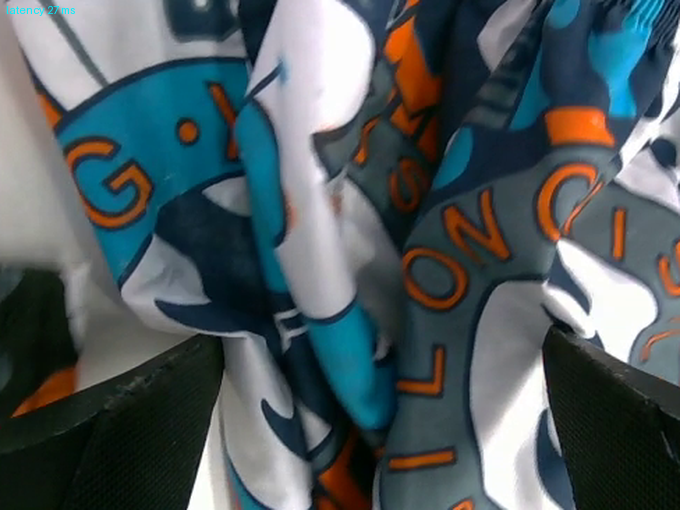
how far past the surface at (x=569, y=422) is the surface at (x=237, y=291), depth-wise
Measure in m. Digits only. 0.021
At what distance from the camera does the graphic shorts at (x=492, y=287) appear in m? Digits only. 0.133
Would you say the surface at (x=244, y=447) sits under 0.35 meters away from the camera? yes
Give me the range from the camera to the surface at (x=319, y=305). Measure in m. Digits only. 0.133
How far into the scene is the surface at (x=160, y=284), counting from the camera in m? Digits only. 0.138
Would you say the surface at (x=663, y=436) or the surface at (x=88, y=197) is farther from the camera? surface at (x=88, y=197)
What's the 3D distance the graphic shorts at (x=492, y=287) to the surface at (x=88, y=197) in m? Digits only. 0.099
